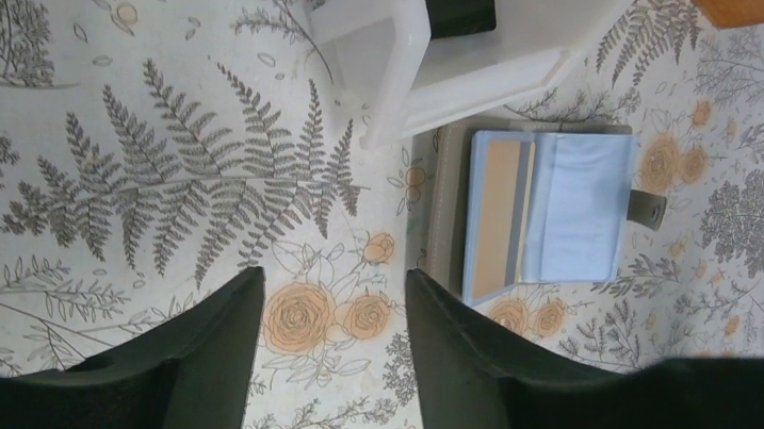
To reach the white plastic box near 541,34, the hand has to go right.
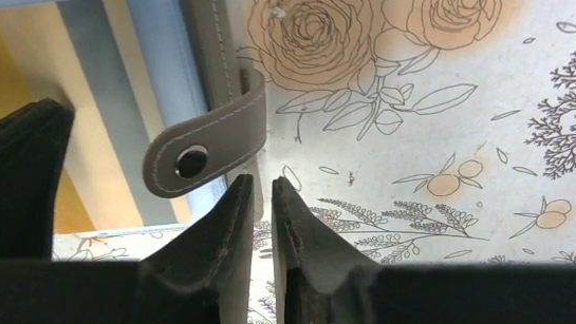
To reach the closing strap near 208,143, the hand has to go left.
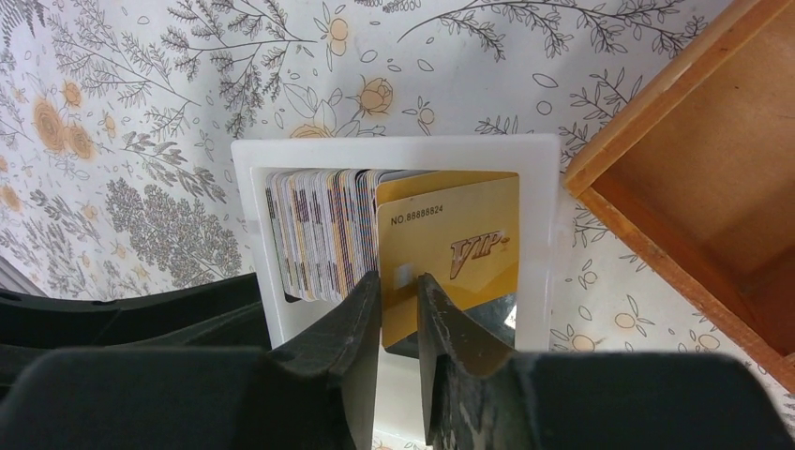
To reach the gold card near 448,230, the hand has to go right.
